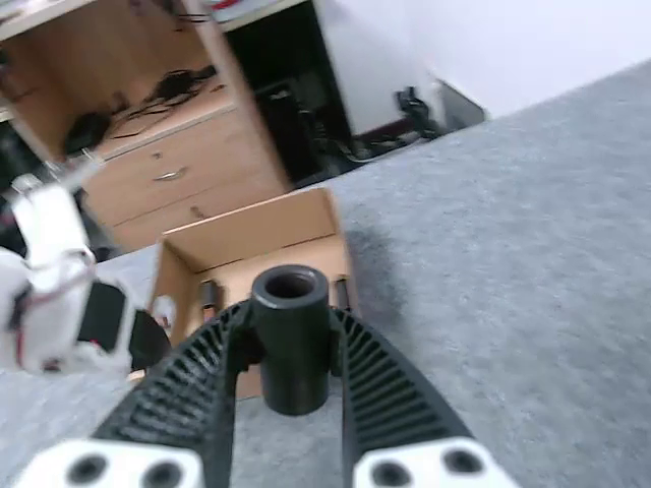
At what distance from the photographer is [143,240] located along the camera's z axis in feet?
4.904

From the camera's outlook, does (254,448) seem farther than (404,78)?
No

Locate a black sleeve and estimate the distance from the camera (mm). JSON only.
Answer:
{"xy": [292, 336], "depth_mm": 114}

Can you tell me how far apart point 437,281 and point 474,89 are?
0.886m

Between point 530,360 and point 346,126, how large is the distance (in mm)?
1441

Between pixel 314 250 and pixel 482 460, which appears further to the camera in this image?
pixel 314 250

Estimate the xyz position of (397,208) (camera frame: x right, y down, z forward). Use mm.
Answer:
(86, -32, 505)

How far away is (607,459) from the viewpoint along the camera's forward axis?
0.280 m

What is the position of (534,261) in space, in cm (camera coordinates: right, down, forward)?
(18.5, 2.0, 39.6)

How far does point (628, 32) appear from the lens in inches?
23.09

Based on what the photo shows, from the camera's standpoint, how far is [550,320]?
1.160 ft

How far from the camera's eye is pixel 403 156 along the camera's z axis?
565 mm

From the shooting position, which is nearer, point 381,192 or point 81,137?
point 381,192

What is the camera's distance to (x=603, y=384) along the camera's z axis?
0.310 metres

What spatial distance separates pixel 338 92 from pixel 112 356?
4.823 ft

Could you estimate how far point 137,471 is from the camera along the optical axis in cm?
7.4

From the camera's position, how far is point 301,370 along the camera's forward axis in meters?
0.122

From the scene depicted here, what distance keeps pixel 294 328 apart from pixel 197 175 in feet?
4.324
